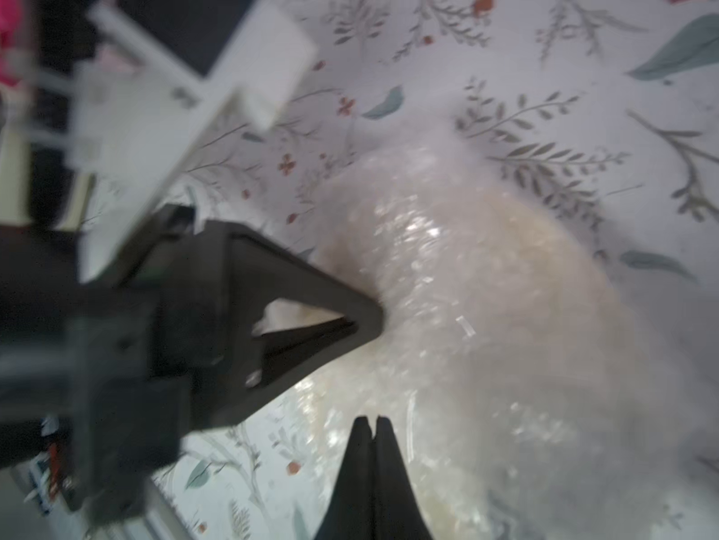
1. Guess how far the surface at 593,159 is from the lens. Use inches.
5.0 inches.
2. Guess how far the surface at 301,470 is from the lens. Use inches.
7.5 inches.
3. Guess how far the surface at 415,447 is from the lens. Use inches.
5.8 inches.
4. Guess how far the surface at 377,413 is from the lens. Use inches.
6.2 inches.
